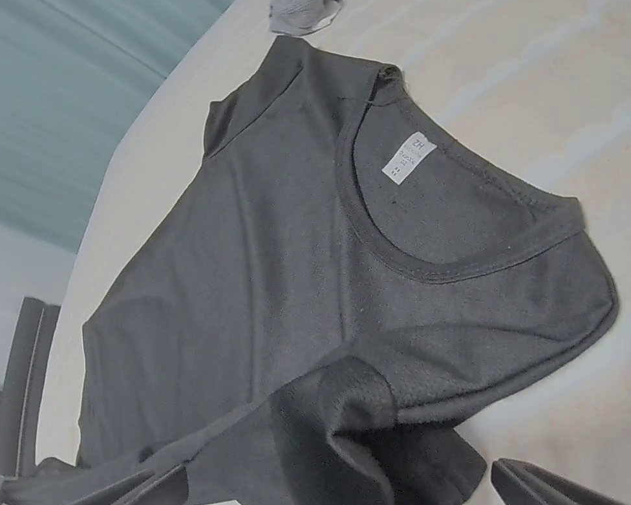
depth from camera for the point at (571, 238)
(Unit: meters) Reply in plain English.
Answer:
Along the camera's viewing axis, the point at (571, 238) is 0.110 m out.
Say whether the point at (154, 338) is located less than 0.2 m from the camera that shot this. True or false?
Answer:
False
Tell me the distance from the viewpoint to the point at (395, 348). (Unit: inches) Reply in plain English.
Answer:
Measured from the camera, the point at (395, 348) is 5.3 in away.
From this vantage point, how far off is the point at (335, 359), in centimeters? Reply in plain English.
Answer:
The point at (335, 359) is at a depth of 15.5 cm.
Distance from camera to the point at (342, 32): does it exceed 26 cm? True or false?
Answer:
True
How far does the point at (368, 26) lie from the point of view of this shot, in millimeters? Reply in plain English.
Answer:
The depth of the point at (368, 26) is 297 mm.
